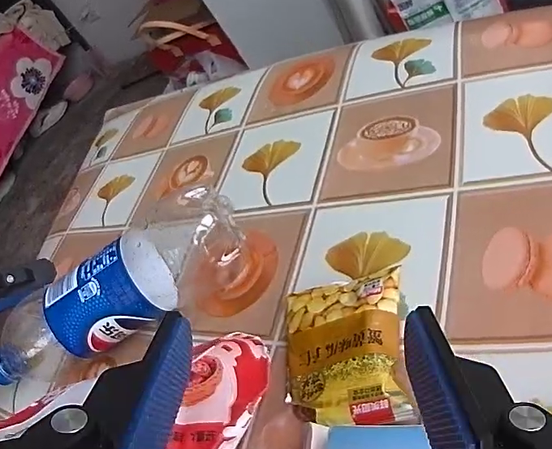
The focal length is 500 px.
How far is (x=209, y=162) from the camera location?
1.424 feet

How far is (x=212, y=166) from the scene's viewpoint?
428 mm

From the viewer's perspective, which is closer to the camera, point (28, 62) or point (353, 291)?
point (353, 291)

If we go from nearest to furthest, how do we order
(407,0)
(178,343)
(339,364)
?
1. (178,343)
2. (339,364)
3. (407,0)

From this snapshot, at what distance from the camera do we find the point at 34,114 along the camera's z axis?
211.4 cm

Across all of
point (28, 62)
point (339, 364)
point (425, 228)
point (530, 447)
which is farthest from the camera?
point (28, 62)

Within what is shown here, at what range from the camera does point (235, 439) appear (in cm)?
23.3

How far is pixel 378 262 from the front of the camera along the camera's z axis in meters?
0.280

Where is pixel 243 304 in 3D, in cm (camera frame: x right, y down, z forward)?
(-2.1, 5.1, 31.4)

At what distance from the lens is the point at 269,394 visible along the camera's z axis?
0.867 ft

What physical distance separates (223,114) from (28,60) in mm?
2037

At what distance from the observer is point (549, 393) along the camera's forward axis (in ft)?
0.614

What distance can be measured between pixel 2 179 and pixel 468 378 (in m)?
2.402

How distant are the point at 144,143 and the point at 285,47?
74.0cm

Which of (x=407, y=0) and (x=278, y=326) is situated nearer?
(x=278, y=326)

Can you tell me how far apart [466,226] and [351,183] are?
91 millimetres

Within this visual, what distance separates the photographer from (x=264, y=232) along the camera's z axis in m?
0.344

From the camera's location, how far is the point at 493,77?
31.5 centimetres

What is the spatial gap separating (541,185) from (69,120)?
231.3 cm

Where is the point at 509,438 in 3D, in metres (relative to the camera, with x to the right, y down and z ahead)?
(0.038, 0.036, 0.071)

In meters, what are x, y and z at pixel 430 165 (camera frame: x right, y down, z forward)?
(0.097, -0.037, 0.302)

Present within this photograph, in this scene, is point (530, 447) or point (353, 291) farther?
point (353, 291)

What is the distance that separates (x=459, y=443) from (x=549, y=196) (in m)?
0.211
